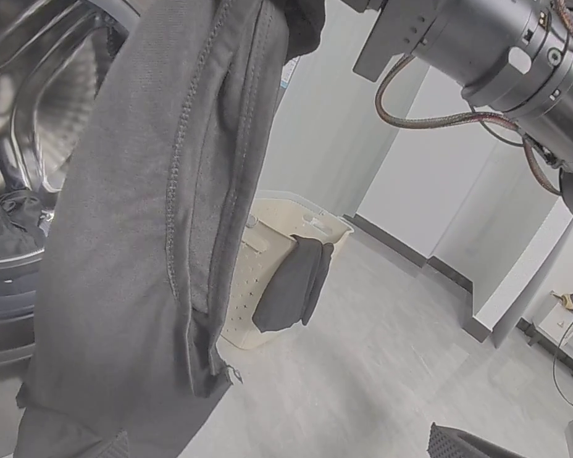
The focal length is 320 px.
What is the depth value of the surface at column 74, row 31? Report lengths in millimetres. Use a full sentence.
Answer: From the lens, the surface at column 74, row 31 is about 404 millimetres away.
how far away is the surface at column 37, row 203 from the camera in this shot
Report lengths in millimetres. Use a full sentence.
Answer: The range from the camera to the surface at column 37, row 203 is 452 millimetres.
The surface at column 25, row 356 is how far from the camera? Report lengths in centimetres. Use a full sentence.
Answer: In this image, the depth of the surface at column 25, row 356 is roughly 28.9 centimetres.
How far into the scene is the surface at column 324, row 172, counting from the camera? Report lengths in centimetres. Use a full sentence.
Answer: From the viewpoint of this photo, the surface at column 324, row 172 is 189.5 centimetres away.
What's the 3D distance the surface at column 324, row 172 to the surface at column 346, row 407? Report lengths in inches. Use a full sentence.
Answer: The estimated distance from the surface at column 346, row 407 to the surface at column 324, row 172 is 54.7 inches.
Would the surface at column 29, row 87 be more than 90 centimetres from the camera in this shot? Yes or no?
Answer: no
